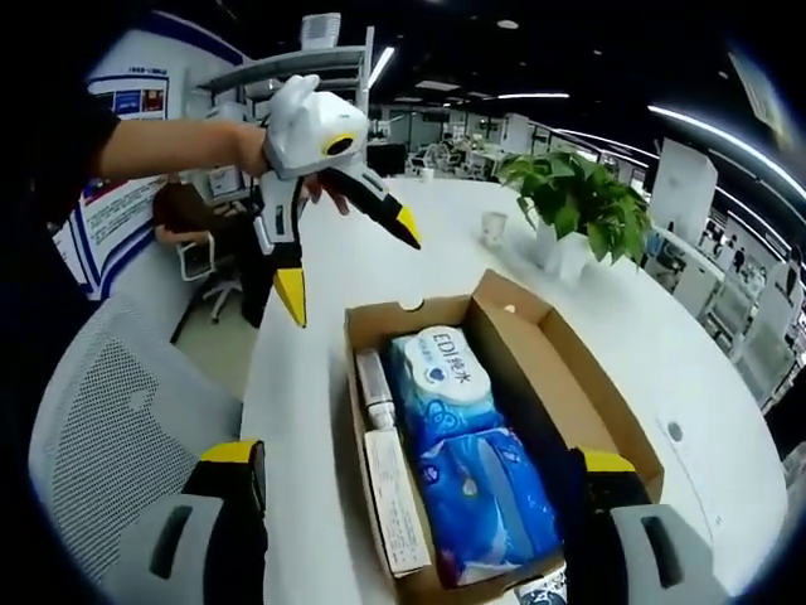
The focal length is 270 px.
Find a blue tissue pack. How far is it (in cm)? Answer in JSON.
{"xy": [491, 513], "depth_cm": 15.6}
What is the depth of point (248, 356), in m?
1.32
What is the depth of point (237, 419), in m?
0.27
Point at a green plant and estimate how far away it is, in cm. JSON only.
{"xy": [574, 194], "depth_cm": 41.6}
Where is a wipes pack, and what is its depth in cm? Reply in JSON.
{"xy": [441, 378], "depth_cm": 25.1}
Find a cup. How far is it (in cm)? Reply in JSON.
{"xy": [494, 221], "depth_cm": 63.8}
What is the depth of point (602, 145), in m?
3.98
